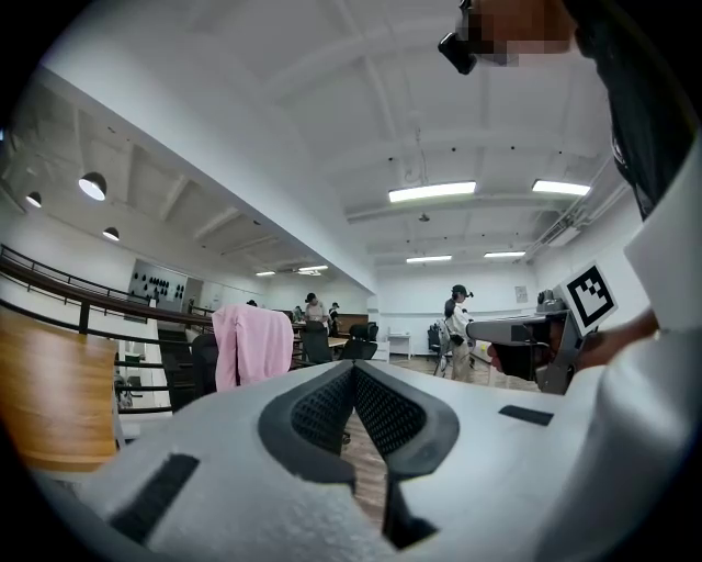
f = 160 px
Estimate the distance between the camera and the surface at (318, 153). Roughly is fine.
8 feet or so.

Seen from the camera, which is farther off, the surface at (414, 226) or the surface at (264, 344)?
The surface at (414, 226) is further.

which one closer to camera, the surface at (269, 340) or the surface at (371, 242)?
The surface at (269, 340), by the look of it.

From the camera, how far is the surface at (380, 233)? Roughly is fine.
The depth is 15 feet.

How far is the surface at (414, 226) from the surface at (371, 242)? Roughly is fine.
Around 5 feet, point to point.

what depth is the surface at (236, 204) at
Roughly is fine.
Looks like 5 feet.

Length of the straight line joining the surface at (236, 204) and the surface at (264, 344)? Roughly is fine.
5 feet or so.

